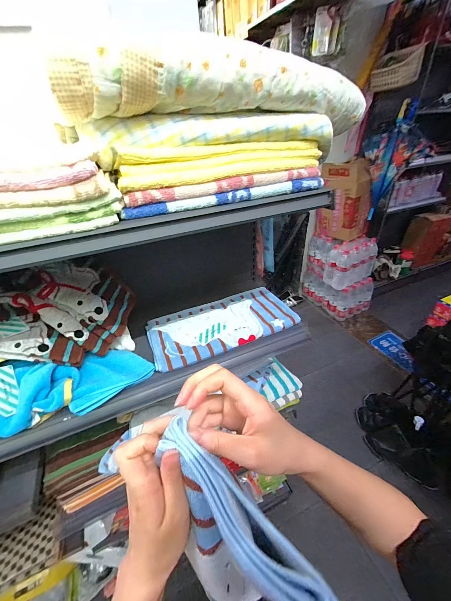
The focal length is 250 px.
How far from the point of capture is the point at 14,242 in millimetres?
302

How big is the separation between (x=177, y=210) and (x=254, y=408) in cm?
28.8

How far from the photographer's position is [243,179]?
1.266ft

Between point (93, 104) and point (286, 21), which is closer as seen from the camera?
point (93, 104)

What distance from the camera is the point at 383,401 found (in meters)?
1.483

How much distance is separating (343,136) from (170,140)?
8.468 ft

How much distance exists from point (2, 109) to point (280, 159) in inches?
23.30

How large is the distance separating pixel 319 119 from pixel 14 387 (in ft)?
2.264

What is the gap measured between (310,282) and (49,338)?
2.411m

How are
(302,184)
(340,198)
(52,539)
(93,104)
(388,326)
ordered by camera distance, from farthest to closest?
(388,326) → (340,198) → (52,539) → (302,184) → (93,104)

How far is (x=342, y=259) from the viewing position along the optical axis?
2102 millimetres

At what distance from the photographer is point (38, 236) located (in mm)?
308

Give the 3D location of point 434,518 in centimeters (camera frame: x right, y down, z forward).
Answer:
(94.8, 99.0, 114.8)

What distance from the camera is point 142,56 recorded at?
0.270m

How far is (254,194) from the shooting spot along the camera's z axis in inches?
15.77

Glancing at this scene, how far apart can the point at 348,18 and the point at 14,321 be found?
83.88 inches

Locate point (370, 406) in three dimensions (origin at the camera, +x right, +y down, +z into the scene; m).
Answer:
(0.860, 0.630, 1.506)

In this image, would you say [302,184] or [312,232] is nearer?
[302,184]

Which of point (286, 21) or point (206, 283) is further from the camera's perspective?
point (286, 21)

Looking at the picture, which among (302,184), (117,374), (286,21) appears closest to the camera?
(302,184)

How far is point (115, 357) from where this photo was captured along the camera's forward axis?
1.789 ft

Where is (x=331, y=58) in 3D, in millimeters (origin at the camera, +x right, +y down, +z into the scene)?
(647, -1477, 1547)

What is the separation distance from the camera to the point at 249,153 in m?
0.392
